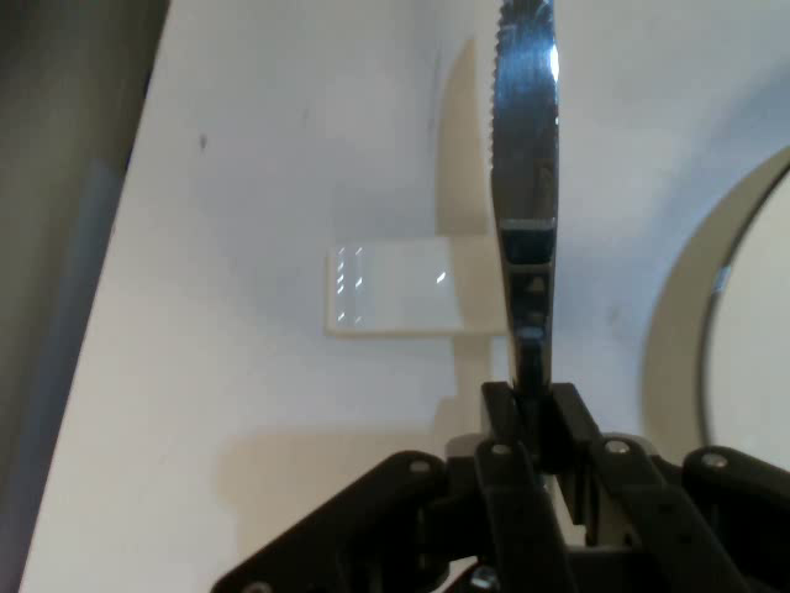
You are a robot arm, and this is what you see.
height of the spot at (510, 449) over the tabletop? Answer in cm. About 11.2 centimeters.
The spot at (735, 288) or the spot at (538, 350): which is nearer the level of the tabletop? The spot at (735, 288).
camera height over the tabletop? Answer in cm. About 25.4 centimeters.
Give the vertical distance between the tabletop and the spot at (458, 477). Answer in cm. About 11.3 centimeters.
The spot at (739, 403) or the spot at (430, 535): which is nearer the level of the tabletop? The spot at (739, 403).
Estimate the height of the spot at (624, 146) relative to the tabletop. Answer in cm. About 0.0 centimeters.
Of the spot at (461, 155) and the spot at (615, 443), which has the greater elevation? The spot at (615, 443).
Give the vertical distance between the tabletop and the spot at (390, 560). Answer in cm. About 12.7 centimeters.
